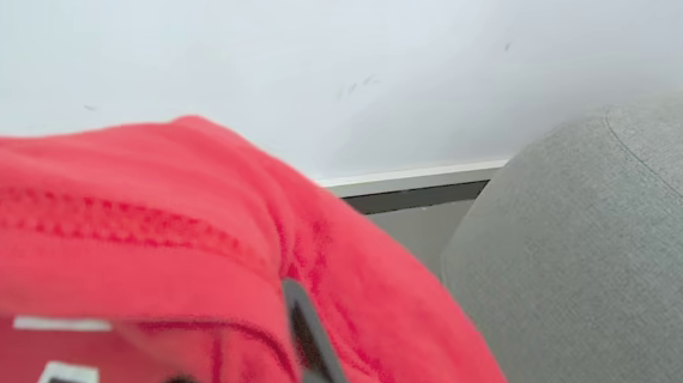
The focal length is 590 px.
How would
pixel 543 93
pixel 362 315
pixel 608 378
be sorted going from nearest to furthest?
pixel 362 315, pixel 608 378, pixel 543 93

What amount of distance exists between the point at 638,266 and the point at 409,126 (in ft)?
1.21

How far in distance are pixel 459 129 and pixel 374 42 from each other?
22.8 cm

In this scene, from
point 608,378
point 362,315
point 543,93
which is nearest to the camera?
point 362,315

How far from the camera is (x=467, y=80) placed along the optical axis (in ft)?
2.52

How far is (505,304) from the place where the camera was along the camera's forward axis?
0.55 metres

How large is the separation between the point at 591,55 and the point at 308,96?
1.336 ft

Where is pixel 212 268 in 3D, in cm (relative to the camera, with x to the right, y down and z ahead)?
(-1.8, 1.1, 8.1)

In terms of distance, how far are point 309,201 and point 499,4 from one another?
0.64 m

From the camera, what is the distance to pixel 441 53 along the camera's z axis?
713mm

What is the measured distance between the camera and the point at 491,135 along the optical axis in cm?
87.1

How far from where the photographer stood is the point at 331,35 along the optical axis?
0.62m

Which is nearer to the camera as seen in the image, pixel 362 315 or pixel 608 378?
pixel 362 315

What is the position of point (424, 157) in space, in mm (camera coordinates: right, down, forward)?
(109, -45, 835)

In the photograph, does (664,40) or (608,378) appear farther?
(664,40)

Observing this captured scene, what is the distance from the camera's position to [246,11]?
0.55 meters

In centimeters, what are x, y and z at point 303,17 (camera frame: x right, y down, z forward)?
(-3.9, -16.9, 58.8)

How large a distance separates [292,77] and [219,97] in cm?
8.2

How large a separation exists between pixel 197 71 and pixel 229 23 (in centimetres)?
5.5

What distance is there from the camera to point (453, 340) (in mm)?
114

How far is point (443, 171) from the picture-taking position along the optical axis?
2.853ft

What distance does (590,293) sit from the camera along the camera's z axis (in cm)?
48.3
